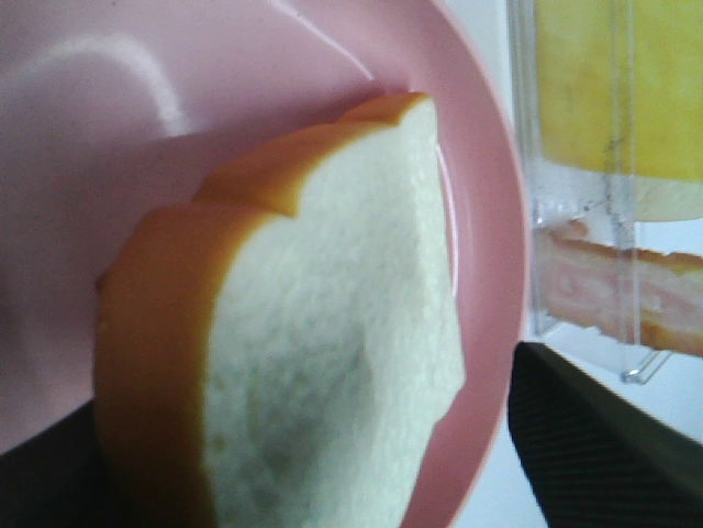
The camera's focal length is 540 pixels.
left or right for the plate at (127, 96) left
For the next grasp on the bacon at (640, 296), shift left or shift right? right
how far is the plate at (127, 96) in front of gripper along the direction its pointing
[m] 0.032 m
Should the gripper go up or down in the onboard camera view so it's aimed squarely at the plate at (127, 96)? up
